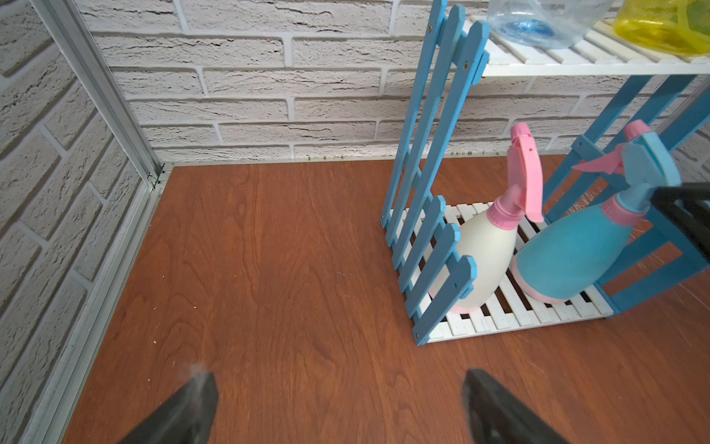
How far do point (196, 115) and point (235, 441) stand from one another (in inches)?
19.48

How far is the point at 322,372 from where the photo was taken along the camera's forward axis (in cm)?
31.7

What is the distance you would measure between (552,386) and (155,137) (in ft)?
2.434

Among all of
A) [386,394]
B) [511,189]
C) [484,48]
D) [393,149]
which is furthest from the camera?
[393,149]

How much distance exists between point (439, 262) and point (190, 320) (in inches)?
12.66

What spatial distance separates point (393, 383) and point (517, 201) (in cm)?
23.4

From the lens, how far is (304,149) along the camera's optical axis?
1.899ft

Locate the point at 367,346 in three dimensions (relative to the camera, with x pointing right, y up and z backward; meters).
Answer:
(0.015, -0.152, -0.340)

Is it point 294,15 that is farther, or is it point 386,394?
point 294,15

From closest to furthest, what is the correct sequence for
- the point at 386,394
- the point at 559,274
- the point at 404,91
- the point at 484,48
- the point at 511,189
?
1. the point at 484,48
2. the point at 511,189
3. the point at 386,394
4. the point at 559,274
5. the point at 404,91

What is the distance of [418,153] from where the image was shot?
1.033 feet

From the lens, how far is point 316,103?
20.24 inches

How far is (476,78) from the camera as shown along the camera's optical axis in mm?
218

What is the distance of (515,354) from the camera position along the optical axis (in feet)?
1.153

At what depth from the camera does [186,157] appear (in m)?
0.545

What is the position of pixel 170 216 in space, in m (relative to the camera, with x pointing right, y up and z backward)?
(-0.317, 0.008, -0.438)

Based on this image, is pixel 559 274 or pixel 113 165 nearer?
pixel 559 274

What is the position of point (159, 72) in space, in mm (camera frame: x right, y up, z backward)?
(-327, 233, -433)

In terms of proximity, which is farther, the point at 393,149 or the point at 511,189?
the point at 393,149

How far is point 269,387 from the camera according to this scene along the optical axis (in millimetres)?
300

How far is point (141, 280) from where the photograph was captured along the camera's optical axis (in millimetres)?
364

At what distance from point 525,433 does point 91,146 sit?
0.580 metres

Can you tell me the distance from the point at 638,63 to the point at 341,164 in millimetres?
420
